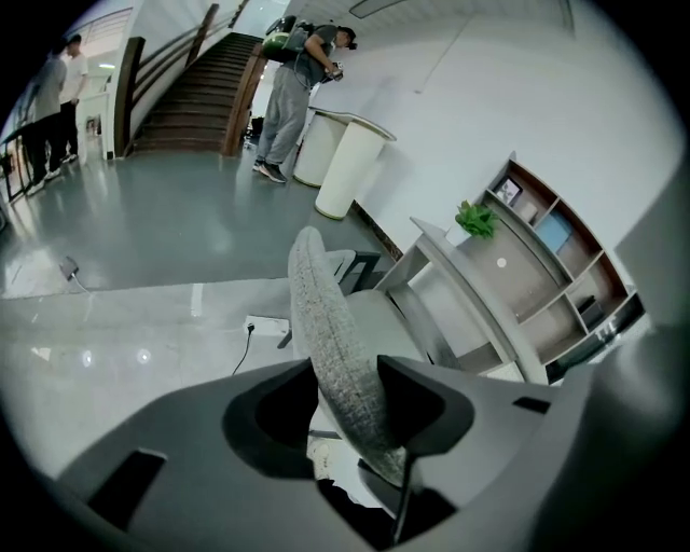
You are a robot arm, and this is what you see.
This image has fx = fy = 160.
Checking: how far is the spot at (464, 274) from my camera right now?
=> 20 inches from the camera.
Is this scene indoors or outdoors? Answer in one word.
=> Indoors
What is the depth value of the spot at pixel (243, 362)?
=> Depth: 24 inches.
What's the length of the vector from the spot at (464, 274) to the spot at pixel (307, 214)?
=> About 45 inches apart.
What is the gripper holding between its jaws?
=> A long, curved, greyish object with a rough surface is between the gripper's jaws.
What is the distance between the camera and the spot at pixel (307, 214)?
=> About 49 inches from the camera.
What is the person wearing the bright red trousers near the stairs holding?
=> The trousers are grey, not red.
